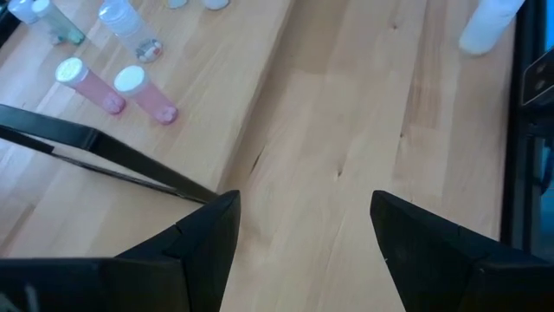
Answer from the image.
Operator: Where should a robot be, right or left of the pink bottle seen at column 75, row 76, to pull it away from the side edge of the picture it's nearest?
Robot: right
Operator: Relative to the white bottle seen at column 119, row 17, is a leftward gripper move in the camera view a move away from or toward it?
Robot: toward
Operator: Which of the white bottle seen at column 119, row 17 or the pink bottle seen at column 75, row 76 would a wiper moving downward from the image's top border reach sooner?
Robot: the white bottle
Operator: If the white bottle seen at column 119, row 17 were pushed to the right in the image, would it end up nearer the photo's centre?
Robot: yes
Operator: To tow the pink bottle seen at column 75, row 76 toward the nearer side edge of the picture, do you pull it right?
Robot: no
